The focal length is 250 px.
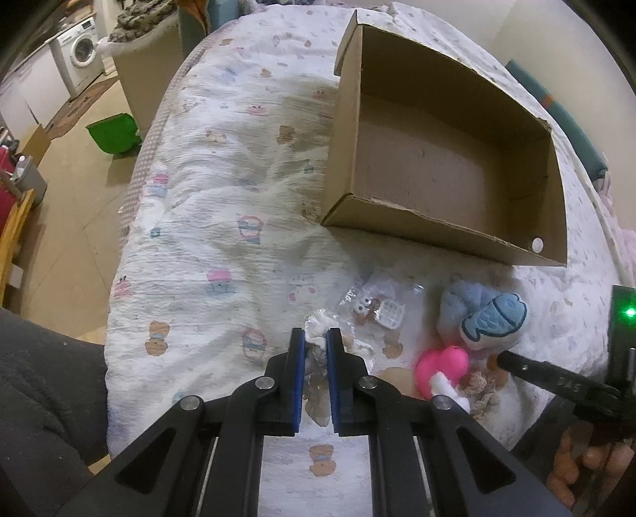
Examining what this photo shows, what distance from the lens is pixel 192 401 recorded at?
0.062m

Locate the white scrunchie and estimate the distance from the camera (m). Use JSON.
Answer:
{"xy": [318, 332], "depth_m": 0.115}

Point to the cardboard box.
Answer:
(398,231)

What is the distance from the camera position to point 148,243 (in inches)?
6.80

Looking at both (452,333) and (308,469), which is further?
(452,333)

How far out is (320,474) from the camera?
133 mm

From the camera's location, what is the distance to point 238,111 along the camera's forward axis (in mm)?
241

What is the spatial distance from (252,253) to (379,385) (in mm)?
149

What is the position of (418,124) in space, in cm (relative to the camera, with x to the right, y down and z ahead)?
(13.0, -18.3, 24.9)

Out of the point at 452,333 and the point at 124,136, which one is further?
the point at 124,136

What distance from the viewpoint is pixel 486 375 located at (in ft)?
0.568

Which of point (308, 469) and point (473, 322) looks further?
point (473, 322)

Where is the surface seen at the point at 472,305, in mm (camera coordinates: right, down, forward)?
(137, 31, 180)

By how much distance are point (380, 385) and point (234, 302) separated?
14.3cm

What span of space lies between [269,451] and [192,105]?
1.179ft

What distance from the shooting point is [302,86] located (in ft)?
0.958

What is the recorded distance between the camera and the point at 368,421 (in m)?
0.061

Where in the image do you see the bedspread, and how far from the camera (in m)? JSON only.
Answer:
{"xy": [222, 222], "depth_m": 0.195}

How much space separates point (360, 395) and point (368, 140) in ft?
0.834

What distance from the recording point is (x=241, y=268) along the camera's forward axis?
19.3 centimetres
